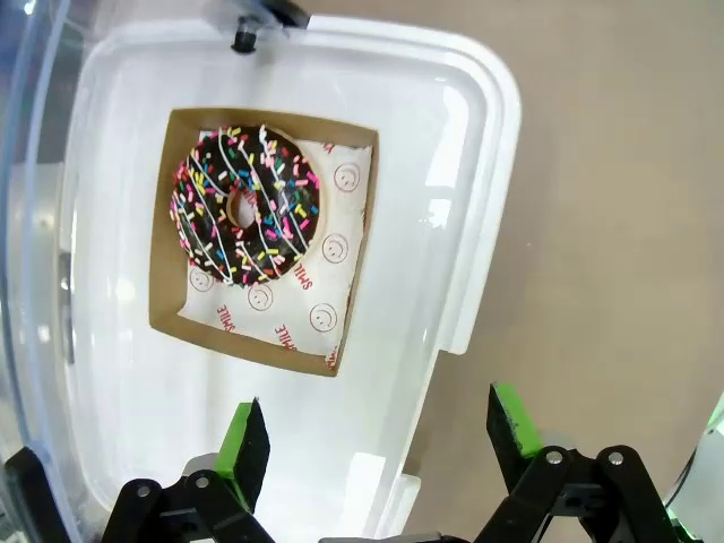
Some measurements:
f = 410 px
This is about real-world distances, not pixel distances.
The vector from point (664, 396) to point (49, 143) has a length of 51 cm.
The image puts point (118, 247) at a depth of 28 cm.
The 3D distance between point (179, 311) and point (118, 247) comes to 8 cm.
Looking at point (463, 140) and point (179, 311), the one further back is point (179, 311).
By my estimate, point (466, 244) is 22 cm from the camera.
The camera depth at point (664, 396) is 25 cm.
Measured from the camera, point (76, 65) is 24 cm away.
